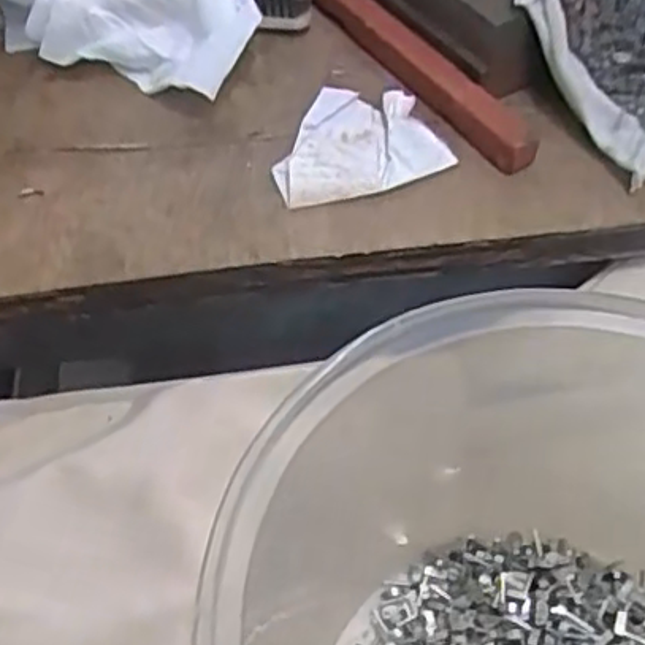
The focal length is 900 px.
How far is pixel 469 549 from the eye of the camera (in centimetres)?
23.3

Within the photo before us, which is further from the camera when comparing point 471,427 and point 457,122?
point 457,122

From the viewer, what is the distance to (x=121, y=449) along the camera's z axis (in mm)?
243

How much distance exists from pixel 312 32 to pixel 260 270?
0.111 meters

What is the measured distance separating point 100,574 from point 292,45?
191 millimetres

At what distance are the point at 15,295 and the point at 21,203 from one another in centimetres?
3.5

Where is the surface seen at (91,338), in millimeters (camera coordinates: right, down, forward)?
(-71, 5, 276)

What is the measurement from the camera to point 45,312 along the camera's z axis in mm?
258

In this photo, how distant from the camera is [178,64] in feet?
0.992

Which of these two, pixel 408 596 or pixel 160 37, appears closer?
pixel 408 596

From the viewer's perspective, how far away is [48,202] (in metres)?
0.272

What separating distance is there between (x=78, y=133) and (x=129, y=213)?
1.54 inches

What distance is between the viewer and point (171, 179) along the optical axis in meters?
0.278

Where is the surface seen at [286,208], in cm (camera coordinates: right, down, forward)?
(-1.1, -3.4, 27.1)

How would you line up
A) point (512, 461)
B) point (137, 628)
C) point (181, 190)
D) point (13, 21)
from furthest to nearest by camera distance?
point (13, 21) → point (181, 190) → point (512, 461) → point (137, 628)

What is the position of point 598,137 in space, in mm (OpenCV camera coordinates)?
(85, -57, 278)

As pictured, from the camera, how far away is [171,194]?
27.4cm

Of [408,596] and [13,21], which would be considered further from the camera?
[13,21]

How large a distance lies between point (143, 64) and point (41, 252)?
0.083 m

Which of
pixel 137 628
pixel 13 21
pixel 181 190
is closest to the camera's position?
pixel 137 628

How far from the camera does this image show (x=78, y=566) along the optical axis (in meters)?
0.227

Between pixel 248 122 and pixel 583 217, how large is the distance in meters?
0.110

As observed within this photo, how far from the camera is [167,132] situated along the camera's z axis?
29.1cm
